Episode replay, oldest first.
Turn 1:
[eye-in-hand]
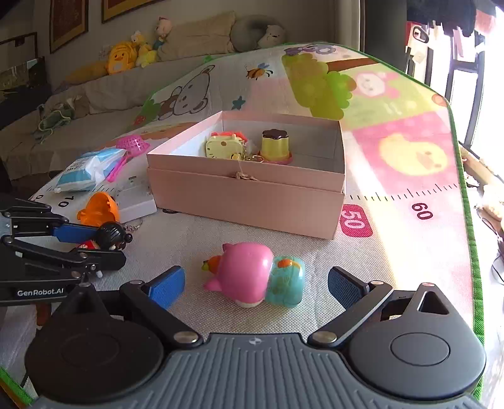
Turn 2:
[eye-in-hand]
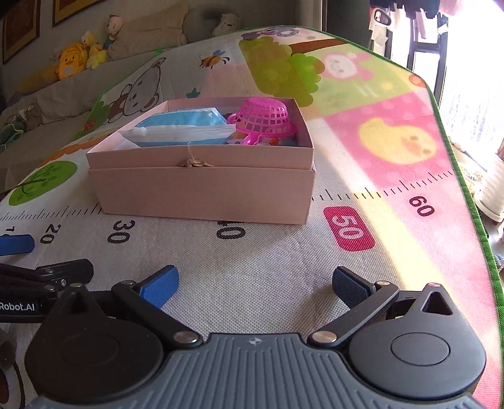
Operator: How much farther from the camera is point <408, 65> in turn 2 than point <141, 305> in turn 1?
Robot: 2044 millimeters
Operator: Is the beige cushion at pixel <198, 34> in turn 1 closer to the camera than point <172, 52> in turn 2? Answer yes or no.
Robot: No
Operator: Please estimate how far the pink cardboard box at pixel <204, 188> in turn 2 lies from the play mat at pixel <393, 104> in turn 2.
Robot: 362 millimeters
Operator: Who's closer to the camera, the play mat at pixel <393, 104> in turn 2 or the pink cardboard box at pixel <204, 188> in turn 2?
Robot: The pink cardboard box
